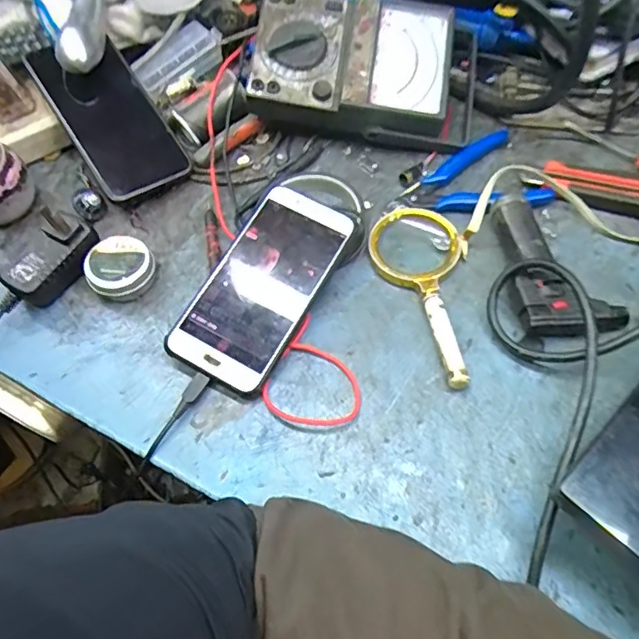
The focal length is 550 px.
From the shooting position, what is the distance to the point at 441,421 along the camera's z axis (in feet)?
1.175

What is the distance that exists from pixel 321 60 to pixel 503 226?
8.07 inches

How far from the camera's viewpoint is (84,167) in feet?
1.593

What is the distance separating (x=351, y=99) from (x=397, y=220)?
0.340ft

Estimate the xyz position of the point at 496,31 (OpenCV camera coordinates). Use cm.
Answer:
(16.1, -26.2, 49.6)

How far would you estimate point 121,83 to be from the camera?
0.483 meters

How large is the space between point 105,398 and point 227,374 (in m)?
0.093

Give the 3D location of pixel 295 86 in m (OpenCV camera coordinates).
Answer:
(-0.019, -0.192, 0.449)

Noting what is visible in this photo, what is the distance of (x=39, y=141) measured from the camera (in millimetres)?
478

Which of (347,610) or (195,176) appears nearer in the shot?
(347,610)

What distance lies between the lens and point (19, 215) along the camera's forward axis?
1.499 ft

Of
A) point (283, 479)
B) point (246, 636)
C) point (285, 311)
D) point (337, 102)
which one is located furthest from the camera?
point (337, 102)

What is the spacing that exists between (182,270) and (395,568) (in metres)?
0.274

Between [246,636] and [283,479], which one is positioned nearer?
[246,636]

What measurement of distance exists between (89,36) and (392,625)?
47.9cm

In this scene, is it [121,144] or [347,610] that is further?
[121,144]

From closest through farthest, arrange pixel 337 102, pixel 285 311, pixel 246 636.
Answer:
pixel 246 636 → pixel 285 311 → pixel 337 102

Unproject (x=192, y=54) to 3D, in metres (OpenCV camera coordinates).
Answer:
(-0.118, -0.247, 0.508)

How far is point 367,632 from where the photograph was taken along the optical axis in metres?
0.243

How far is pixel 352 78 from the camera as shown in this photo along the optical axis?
44.0 cm

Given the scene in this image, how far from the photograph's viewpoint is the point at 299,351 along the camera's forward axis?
390 mm

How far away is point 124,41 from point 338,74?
0.217 metres

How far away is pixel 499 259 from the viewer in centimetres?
42.1
